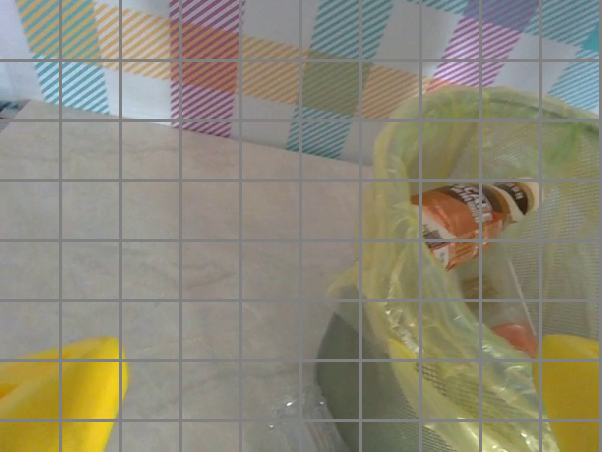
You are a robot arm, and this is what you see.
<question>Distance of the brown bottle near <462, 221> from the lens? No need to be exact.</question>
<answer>28cm.</answer>
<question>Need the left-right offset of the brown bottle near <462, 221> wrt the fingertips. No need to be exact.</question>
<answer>Right 9cm.</answer>
